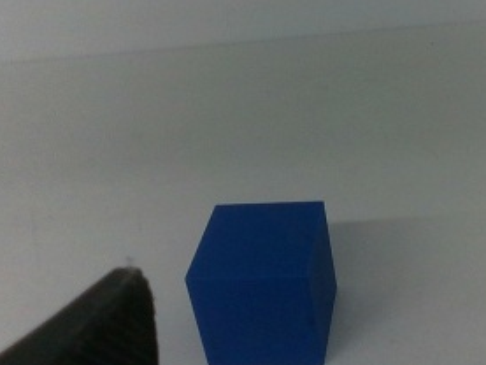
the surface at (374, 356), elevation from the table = 0.000 m
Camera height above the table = 0.248 m
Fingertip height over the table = 0.163 m
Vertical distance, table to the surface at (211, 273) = 0.053 m
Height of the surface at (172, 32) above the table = 0.017 m
